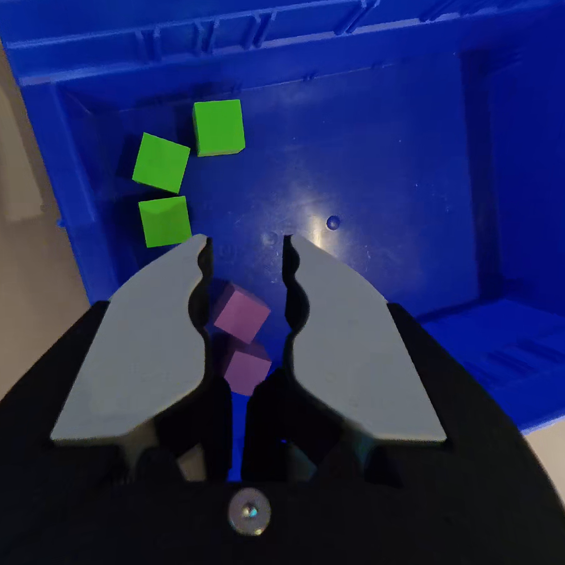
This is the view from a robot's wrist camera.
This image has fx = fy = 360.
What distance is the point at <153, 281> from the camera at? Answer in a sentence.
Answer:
From the lens, the point at <153, 281> is about 98 millimeters away.
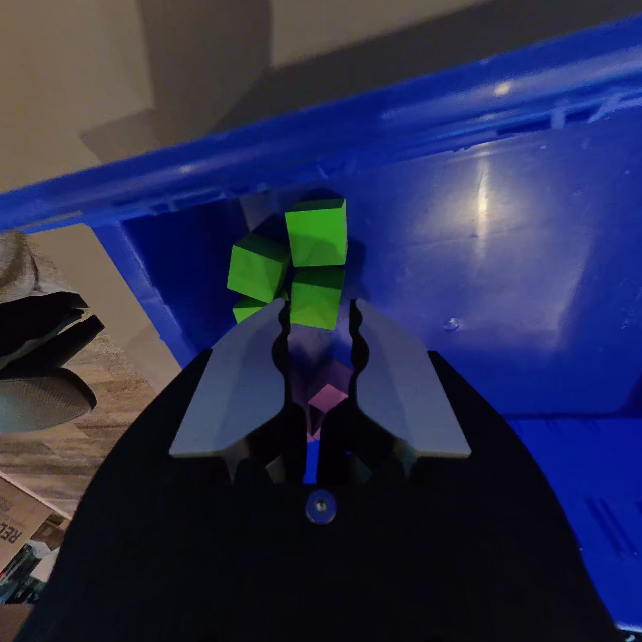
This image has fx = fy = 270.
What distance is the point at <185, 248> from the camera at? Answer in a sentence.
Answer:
From the lens, the point at <185, 248> is about 136 millimeters away.
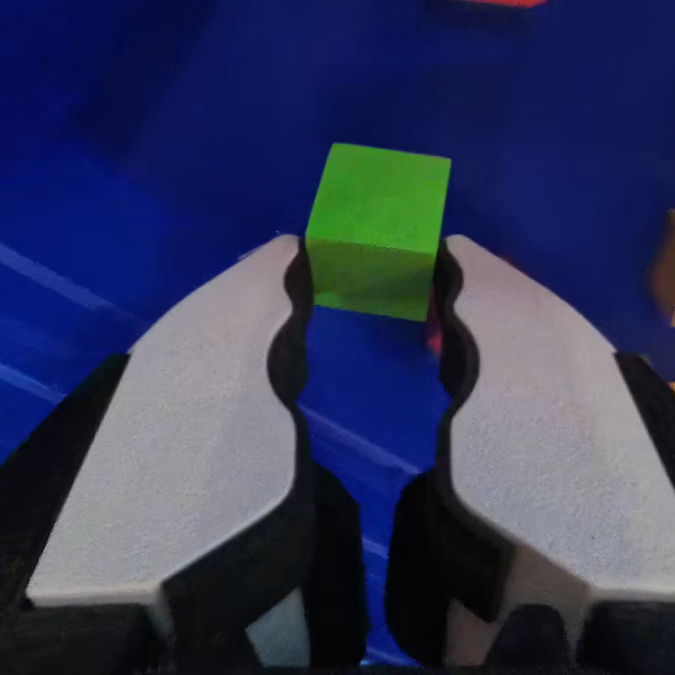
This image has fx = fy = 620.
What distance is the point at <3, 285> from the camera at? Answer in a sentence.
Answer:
From the lens, the point at <3, 285> is about 138 millimeters away.
